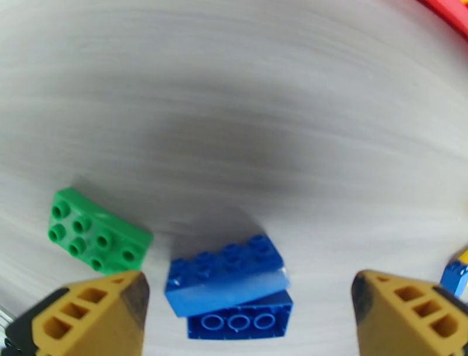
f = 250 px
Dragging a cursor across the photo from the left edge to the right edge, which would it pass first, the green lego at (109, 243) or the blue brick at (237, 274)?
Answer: The green lego
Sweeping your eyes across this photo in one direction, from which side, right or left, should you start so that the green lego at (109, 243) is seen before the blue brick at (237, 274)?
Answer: Left
